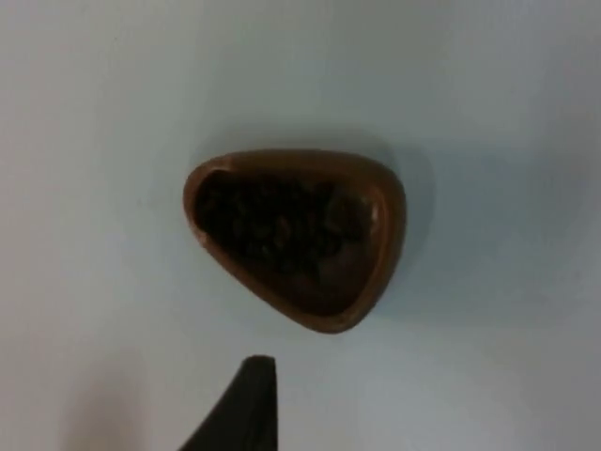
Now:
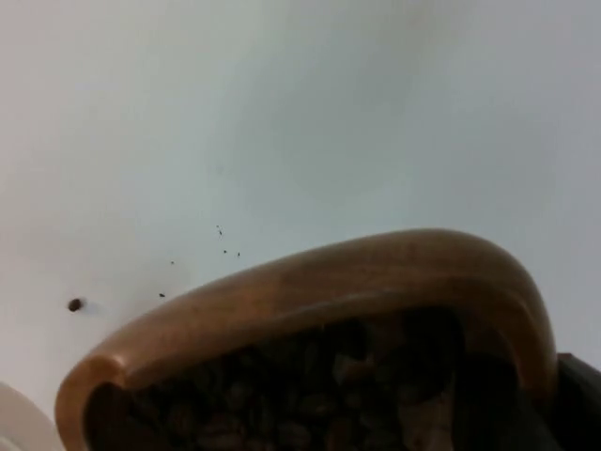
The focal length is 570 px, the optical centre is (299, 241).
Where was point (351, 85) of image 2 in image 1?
[286, 43]
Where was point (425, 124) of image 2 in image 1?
[399, 66]
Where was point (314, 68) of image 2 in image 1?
[231, 35]
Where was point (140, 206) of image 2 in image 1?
[67, 278]
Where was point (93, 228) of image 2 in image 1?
[20, 321]
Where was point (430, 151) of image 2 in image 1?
[416, 101]
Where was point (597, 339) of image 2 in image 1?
out of view
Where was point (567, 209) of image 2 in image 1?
out of view
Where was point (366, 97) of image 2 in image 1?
[310, 53]
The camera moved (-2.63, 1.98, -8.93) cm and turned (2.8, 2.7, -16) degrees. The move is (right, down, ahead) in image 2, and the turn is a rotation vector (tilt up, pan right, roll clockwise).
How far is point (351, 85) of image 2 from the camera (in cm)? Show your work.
In image 1: (286, 43)
Lens distortion: small
Corrected for the turn = (286, 43) rotated by (-2.8, -2.7, 16) degrees = (310, 74)
Parallax in x = 310 - 351 = -41 px
Pixels from centre = 310 - 299 = 11 px
Depth = (focal length × move right - pixels from centre × move ahead) / parallax = (570 × (-2.63) - 11 × (-8.93)) / (-41) = (-1499.1 - (-98.23)) / (-41) = -1400.87 / (-41) = 34.2 cm
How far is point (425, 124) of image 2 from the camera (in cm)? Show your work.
In image 1: (399, 66)
Lens distortion: small
Corrected for the turn = (399, 66) rotated by (-2.8, -2.7, 16) degrees = (410, 127)
Parallax in x = 410 - 425 = -15 px
Pixels from centre = 410 - 299 = 111 px
Depth = (focal length × move right - pixels from centre × move ahead) / parallax = (570 × (-2.63) - 111 × (-8.93)) / (-15) = (-1499.1 - (-991.23)) / (-15) = -507.87 / (-15) = 33.9 cm
